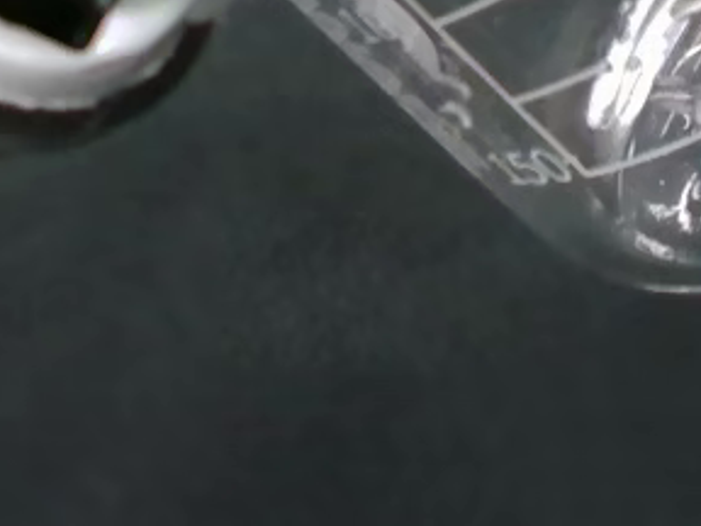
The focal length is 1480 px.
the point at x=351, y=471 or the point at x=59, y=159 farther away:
point at x=59, y=159
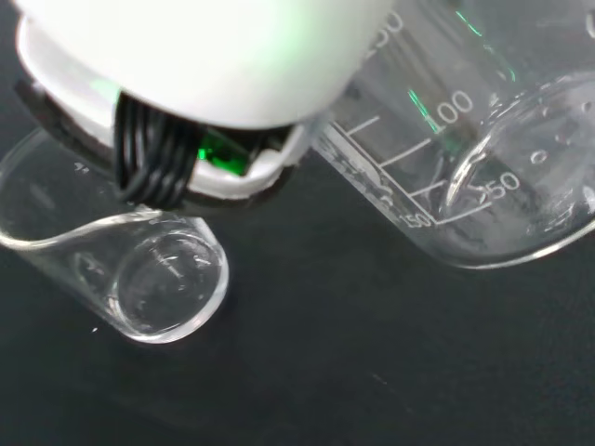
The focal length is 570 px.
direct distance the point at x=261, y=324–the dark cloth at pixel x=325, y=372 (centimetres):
4.0
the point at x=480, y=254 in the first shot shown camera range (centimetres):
19.4
